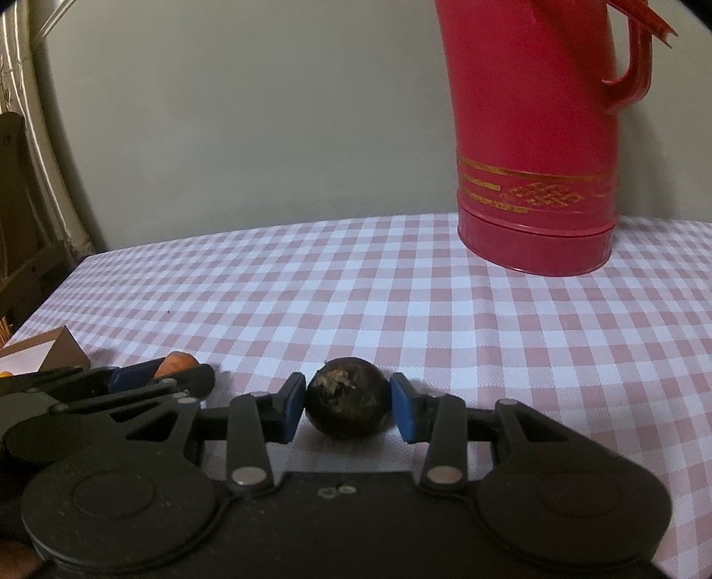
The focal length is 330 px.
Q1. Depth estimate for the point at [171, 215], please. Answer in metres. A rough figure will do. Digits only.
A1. 0.48

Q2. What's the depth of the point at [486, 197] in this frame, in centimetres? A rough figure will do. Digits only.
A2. 23

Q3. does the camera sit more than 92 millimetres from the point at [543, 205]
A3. yes

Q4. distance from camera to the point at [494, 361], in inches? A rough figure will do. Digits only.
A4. 7

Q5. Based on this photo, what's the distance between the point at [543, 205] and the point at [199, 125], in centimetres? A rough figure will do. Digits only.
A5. 41

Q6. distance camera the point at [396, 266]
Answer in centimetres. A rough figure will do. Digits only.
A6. 27

